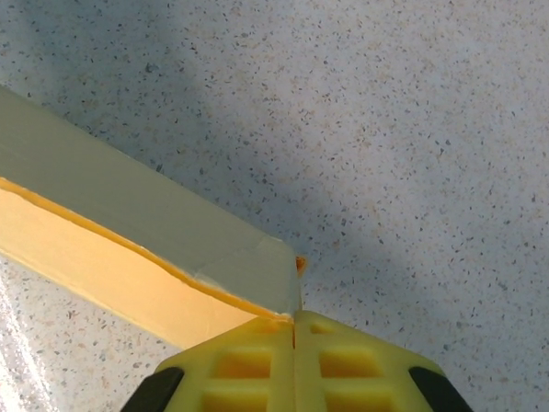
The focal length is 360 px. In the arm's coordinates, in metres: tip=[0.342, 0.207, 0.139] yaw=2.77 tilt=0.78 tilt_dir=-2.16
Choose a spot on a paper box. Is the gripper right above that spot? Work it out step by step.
Paper box: at (132, 237)
Where the gripper would land: (248, 315)
Error right in the picture ≈ -0.040 m
Error up in the picture ≈ 0.021 m
Picture right, in the arm's axes = (cos(yaw), sin(yaw)) = (cos(2.77), sin(2.77)) = (-0.932, 0.363)
Picture up, in the arm's axes = (-sin(yaw), cos(yaw)) = (-0.363, -0.932)
Move = error right × picture right + error up × picture up = -0.040 × (-0.932, 0.363) + 0.021 × (-0.363, -0.932) = (0.030, -0.034) m
New position = tip + move = (0.342, 0.207) + (0.030, -0.034) = (0.372, 0.173) m
Distance to move = √(0.030² + (-0.034)²) = 0.045 m
Lined up (within 0.02 m)? 0.045 ≥ 0.02, so no
